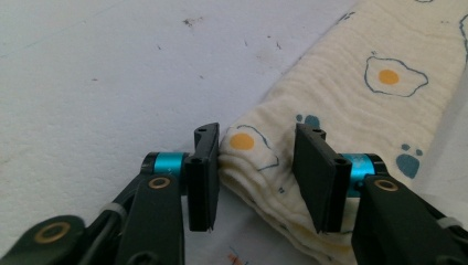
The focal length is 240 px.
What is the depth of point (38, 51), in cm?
12.7
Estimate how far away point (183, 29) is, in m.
0.15
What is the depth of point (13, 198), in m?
0.10
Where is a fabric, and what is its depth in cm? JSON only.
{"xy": [368, 87], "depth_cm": 12.0}
